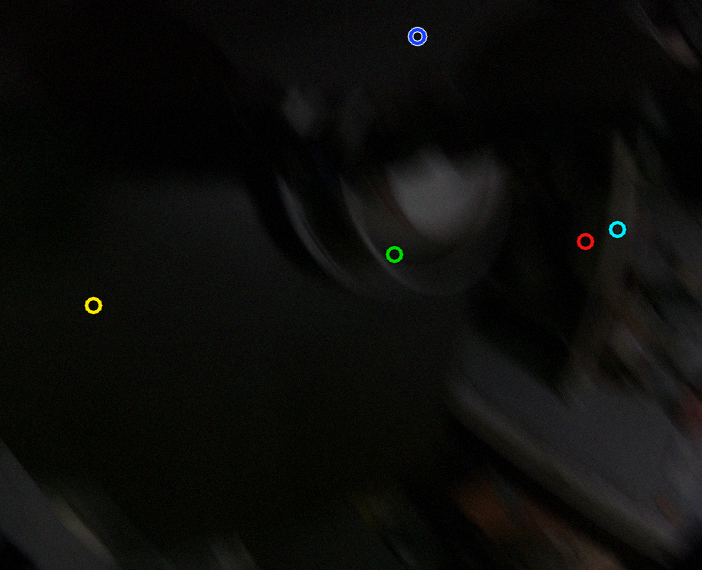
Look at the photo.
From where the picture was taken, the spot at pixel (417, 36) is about 4.0 centimeters away.
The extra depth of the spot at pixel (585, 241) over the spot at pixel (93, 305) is 62.2 centimeters.
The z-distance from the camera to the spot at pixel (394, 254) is 16.6 centimeters.
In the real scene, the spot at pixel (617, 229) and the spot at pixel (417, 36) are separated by 88.0 centimeters, point to point.
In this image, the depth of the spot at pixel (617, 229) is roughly 60.7 centimeters.
